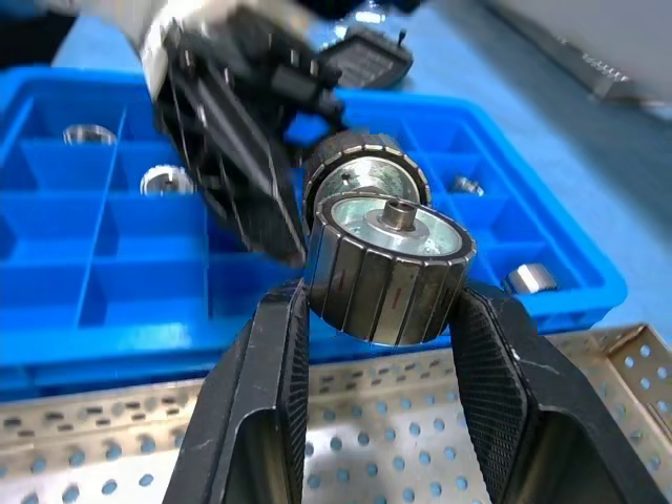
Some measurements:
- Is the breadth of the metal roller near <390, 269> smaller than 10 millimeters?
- No
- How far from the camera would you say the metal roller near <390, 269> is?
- Roughly 79 millimeters
